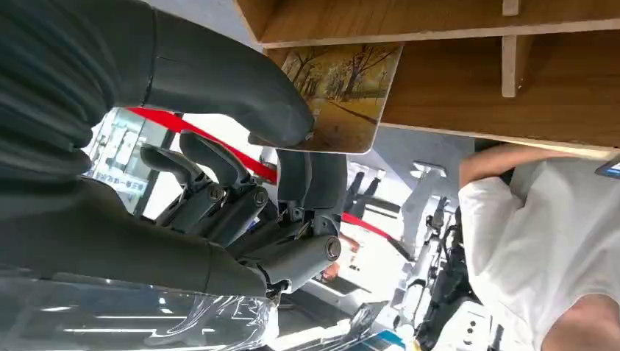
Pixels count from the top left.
nearer the camera, the point at column 147, row 206 or the point at column 418, row 290:
point at column 418, row 290
camera depth of the point at column 419, row 282 (feet):
6
nearest pick (the point at column 162, row 140, the point at column 356, row 286):
point at column 162, row 140
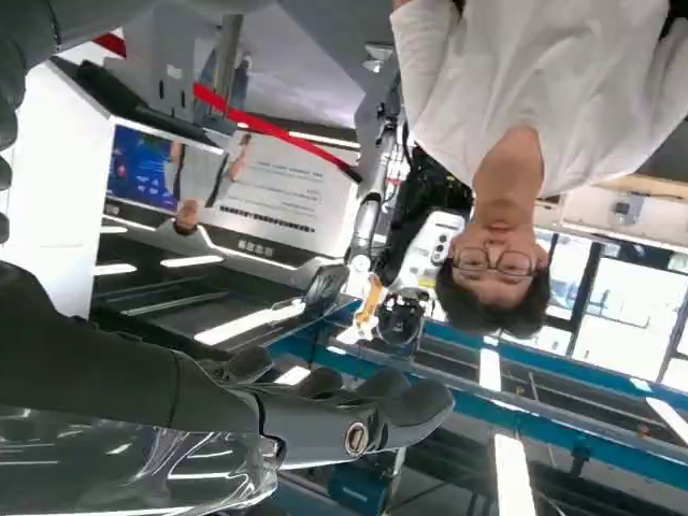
nearer the camera, the point at column 295, row 269 or the point at column 503, row 220:
point at column 503, row 220
camera depth of the point at column 419, row 90 (feet):
3
nearest pick (the point at column 51, row 174, the point at column 289, row 282):
point at column 51, row 174
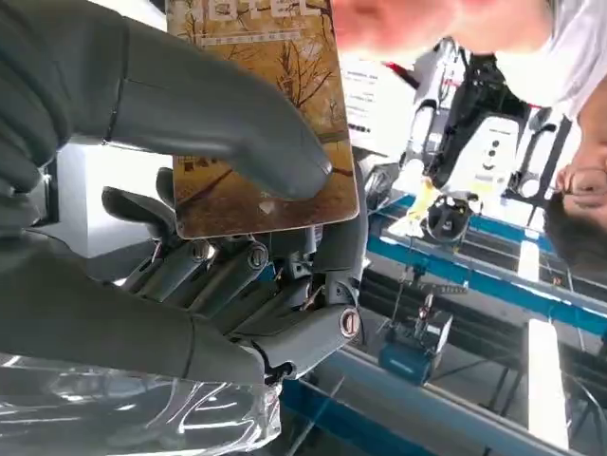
nearer the camera, the point at column 362, row 104 or the point at column 461, row 129:
point at column 461, row 129
camera depth of the point at column 384, row 305 (feet):
12
nearest pick (the point at column 408, row 252, the point at column 381, row 382):
point at column 381, row 382
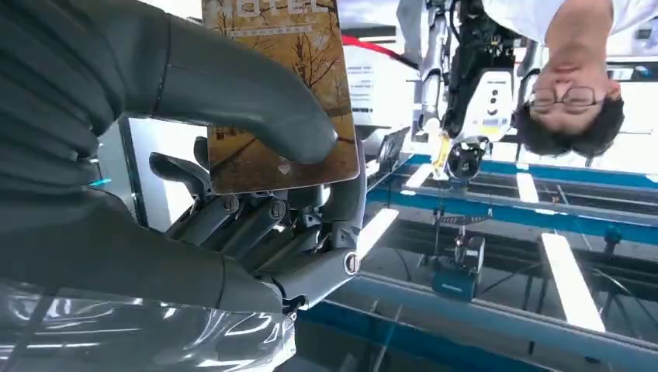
nearer the camera, the point at column 399, row 110 or the point at column 559, row 280:
point at column 559, row 280
camera depth of the point at column 492, row 312 (feet):
7
nearest pick (the point at column 565, row 92, the point at column 530, row 260):
point at column 565, row 92
